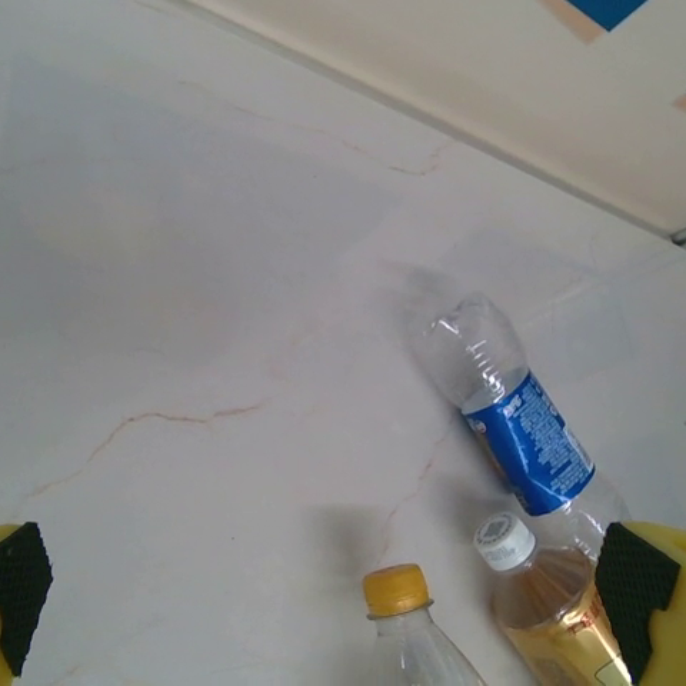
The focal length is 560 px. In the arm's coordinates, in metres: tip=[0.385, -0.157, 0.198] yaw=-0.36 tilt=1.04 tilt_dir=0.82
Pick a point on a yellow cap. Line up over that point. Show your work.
Yellow cap: pixel (396, 589)
Spot straight below the gripper: (81, 597)
Error right in the image ≈ 0.129 m
Error up in the image ≈ 0.005 m
Image right, in the arm's axes = (cos(yaw), sin(yaw)) = (cos(-0.36), sin(-0.36)) = (0.936, -0.352)
Image up, in the arm's axes = (-sin(yaw), cos(yaw)) = (0.352, 0.936)
Move = error right × image right + error up × image up = 0.129 × (0.936, -0.352) + 0.005 × (0.352, 0.936) = (0.123, -0.041) m
Goal = tip + move = (0.385, -0.157) + (0.123, -0.041) = (0.508, -0.198) m
Distance to move = √(0.123² + (-0.041)²) = 0.130 m
Already lined up (within 0.02 m)? 0.130 ≥ 0.02, so no
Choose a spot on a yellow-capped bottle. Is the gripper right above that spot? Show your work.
Yellow-capped bottle: pixel (412, 653)
Spot straight below the gripper: (81, 597)
Error right in the image ≈ 0.138 m
Error up in the image ≈ -0.022 m
Image right, in the arm's axes = (cos(yaw), sin(yaw)) = (cos(-0.36), sin(-0.36)) = (0.936, -0.352)
Image up, in the arm's axes = (-sin(yaw), cos(yaw)) = (0.352, 0.936)
Move = error right × image right + error up × image up = 0.138 × (0.936, -0.352) + (-0.022) × (0.352, 0.936) = (0.121, -0.069) m
Goal = tip + move = (0.385, -0.157) + (0.121, -0.069) = (0.506, -0.226) m
Distance to move = √(0.121² + (-0.069)²) = 0.139 m
Lined up (within 0.02 m)? 0.139 ≥ 0.02, so no
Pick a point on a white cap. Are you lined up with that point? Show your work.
White cap: pixel (503, 539)
Spot straight below the gripper: (81, 597)
Error right in the image ≈ 0.207 m
Error up in the image ≈ 0.032 m
Image right, in the arm's axes = (cos(yaw), sin(yaw)) = (cos(-0.36), sin(-0.36)) = (0.936, -0.352)
Image up, in the arm's axes = (-sin(yaw), cos(yaw)) = (0.352, 0.936)
Move = error right × image right + error up × image up = 0.207 × (0.936, -0.352) + 0.032 × (0.352, 0.936) = (0.205, -0.043) m
Goal = tip + move = (0.385, -0.157) + (0.205, -0.043) = (0.590, -0.200) m
Distance to move = √(0.205² + (-0.043)²) = 0.209 m
Lined up (within 0.02 m)? 0.209 ≥ 0.02, so no
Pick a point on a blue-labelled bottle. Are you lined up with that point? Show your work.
Blue-labelled bottle: pixel (469, 349)
Spot straight below the gripper: (81, 597)
Error right in the image ≈ 0.191 m
Error up in the image ≈ 0.140 m
Image right, in the arm's axes = (cos(yaw), sin(yaw)) = (cos(-0.36), sin(-0.36)) = (0.936, -0.352)
Image up, in the arm's axes = (-sin(yaw), cos(yaw)) = (0.352, 0.936)
Move = error right × image right + error up × image up = 0.191 × (0.936, -0.352) + 0.140 × (0.352, 0.936) = (0.228, 0.064) m
Goal = tip + move = (0.385, -0.157) + (0.228, 0.064) = (0.613, -0.093) m
Distance to move = √(0.228² + 0.064²) = 0.237 m
Lined up (within 0.02 m)? 0.237 ≥ 0.02, so no
